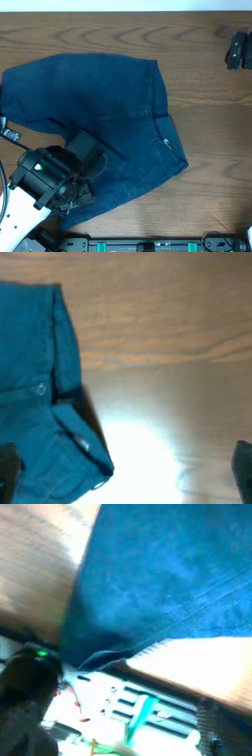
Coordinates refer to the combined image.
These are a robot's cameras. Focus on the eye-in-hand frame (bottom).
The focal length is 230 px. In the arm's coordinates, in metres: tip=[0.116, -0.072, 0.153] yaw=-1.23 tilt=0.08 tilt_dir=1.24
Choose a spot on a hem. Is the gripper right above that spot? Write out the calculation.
Hem: at (221, 589)
Spot straight below the gripper: (126, 602)
Gap right in the picture ≈ 0.094 m
Gap up in the picture ≈ 0.017 m
Picture right, in the arm's axes = (cos(yaw), sin(yaw)) = (cos(-1.23), sin(-1.23)) = (0.334, -0.942)
Picture up, in the arm's axes = (-sin(yaw), cos(yaw)) = (0.942, 0.334)
Move = gap right × picture right + gap up × picture up = 0.094 × (0.334, -0.942) + 0.017 × (0.942, 0.334) = (0.047, -0.083) m
Goal = tip + move = (0.116, -0.072) + (0.047, -0.083) = (0.163, -0.155) m
Length of the move = √(0.047² + (-0.083)²) = 0.095 m
Lined up (within 0.02 m)? 0.095 ≥ 0.02, so no
